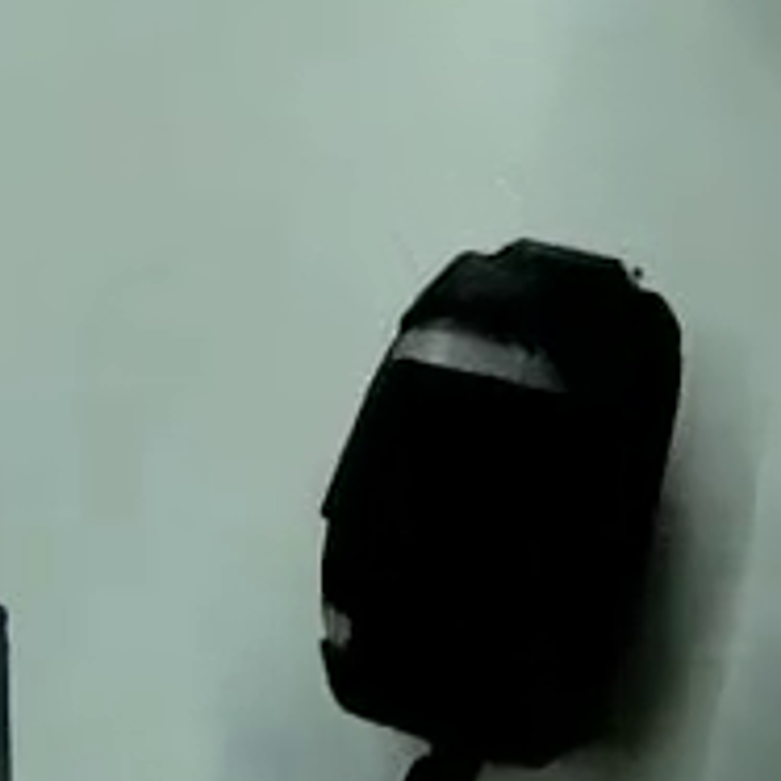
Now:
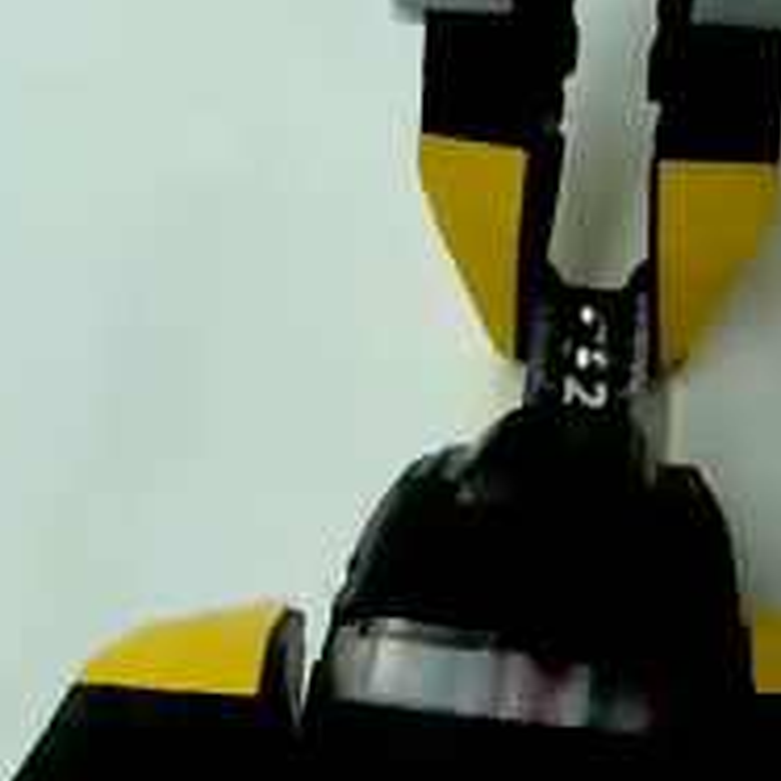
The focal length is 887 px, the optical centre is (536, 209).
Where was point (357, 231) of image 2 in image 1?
[436, 158]
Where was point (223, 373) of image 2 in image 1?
[309, 244]
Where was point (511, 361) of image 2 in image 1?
hidden
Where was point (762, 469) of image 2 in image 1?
[728, 384]
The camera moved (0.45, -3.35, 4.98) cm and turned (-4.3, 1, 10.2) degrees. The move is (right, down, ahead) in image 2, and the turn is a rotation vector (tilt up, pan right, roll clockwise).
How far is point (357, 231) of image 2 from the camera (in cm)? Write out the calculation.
Match in image 1: (436, 158)
Lens distortion: small
Without the rotation = (436, 158) rotated by (4.3, -1, -10.2) degrees = (406, 111)
Parallax in y = 111 - 231 = -120 px
Pixels from centre = 111 - 209 = -98 px
Depth = (focal length * move down - pixels from centre * move ahead) / parallax = (887 * (-3.35) - (-98) * 4.98) / (-120) = (-2971.45 - (-488.04)) / (-120) = -2483.41 / (-120) = 20.7 cm
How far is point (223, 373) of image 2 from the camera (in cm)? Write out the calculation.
Match in image 1: (309, 244)
Lens distortion: too large to triangulate
Estimated depth ≈ 18.8 cm
